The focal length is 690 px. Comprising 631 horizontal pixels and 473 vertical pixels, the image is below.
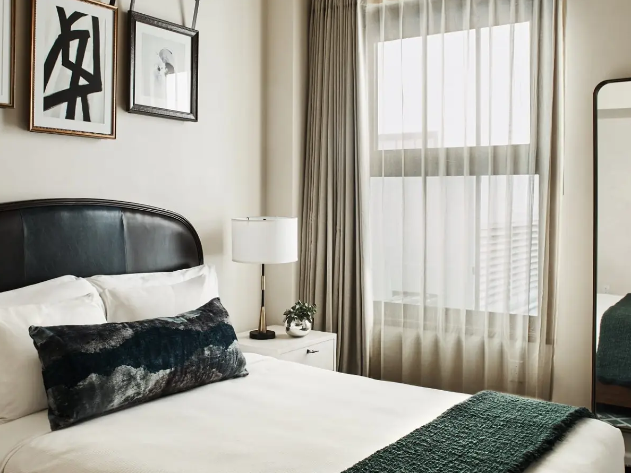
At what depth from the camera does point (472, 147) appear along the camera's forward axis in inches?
142

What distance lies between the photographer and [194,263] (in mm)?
3431

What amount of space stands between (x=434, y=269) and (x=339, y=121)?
1000mm

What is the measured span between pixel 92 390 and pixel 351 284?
2089 mm

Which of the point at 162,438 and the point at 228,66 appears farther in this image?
the point at 228,66

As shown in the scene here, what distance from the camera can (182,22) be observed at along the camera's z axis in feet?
11.2

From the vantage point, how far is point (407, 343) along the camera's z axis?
3.86 metres

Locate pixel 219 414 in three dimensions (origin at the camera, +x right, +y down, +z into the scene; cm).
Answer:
(-31, 58, 225)

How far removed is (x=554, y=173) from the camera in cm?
339

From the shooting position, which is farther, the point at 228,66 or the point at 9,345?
the point at 228,66

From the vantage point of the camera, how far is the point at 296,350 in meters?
3.45

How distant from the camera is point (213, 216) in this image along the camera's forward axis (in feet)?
12.0

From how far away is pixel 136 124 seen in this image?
3.17m

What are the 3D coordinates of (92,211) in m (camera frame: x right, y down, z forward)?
(-0.95, -0.11, 2.88)

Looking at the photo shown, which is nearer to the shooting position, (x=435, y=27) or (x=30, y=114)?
(x=30, y=114)

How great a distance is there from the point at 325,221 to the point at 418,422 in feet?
6.28

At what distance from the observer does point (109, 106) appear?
9.82ft

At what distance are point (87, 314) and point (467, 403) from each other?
1.37 m

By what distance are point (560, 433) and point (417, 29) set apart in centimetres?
239

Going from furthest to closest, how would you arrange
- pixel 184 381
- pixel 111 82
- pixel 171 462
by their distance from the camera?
1. pixel 111 82
2. pixel 184 381
3. pixel 171 462

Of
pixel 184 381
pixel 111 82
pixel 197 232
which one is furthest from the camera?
pixel 197 232

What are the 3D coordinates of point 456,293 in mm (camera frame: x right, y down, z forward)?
(742, 298, 3709)

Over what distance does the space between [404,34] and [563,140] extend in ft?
3.43
